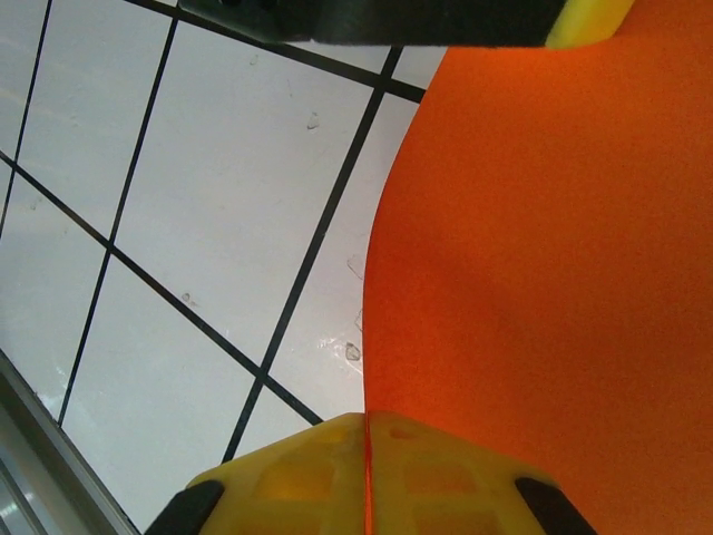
In this image, the depth of the sheet at 557,280 is roughly 10.6 cm.
In this image, the depth of the surface at 635,450 is roughly 10.0 cm.
In this image, the depth of the surface at 440,406 is roughly 12.0 cm.
In this image, the depth of the surface at 47,20 is roughly 21.9 cm.
In this image, the depth of the surface at 665,137 is roughly 9.4 cm.
In this image, the depth of the surface at 494,319 is roughly 11.3 cm.
Taking depth into account, the surface at 234,270 and the sheet at 557,280 are 10.4 cm apart.
